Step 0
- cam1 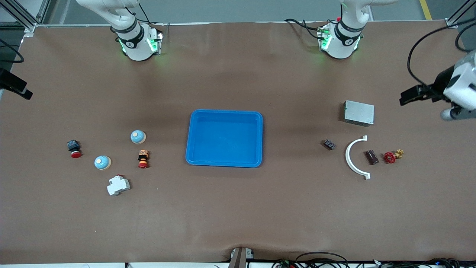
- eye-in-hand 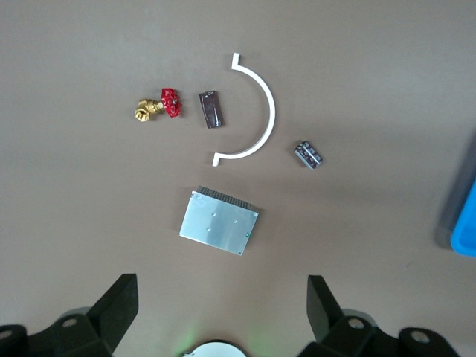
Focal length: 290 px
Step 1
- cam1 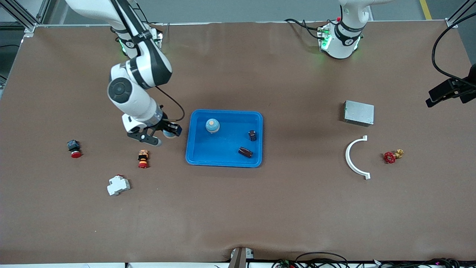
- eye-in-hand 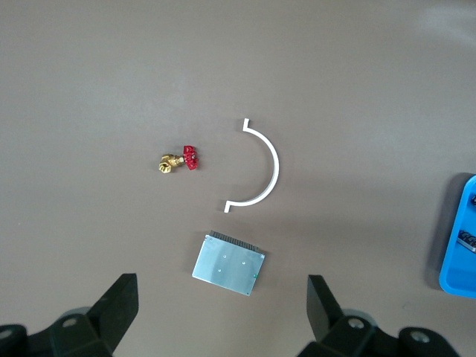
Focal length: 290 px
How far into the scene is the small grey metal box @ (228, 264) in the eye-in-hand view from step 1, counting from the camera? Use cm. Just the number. 60.3
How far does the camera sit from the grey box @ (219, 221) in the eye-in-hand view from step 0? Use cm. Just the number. 55.0
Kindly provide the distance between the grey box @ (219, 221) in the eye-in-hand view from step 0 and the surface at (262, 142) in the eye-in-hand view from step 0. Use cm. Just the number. 17.2
